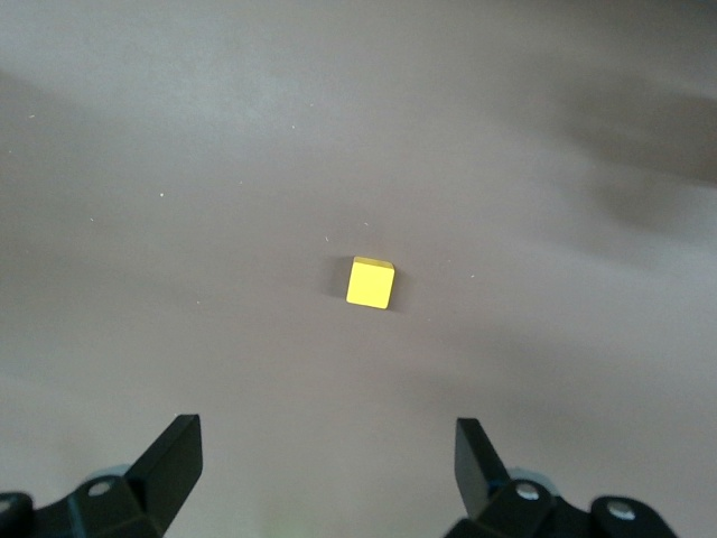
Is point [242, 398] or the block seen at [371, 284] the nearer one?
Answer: Closer: the block seen at [371, 284]
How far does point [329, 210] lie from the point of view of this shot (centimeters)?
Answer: Maybe 54.7 cm.
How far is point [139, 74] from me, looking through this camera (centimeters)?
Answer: Somewhere near 52.7 cm.
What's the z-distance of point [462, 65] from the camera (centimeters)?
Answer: I'd say 50.5 cm.
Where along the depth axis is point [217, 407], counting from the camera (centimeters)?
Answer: Estimated at 60.8 cm.
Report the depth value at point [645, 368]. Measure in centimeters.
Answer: Looks like 56.3 cm.
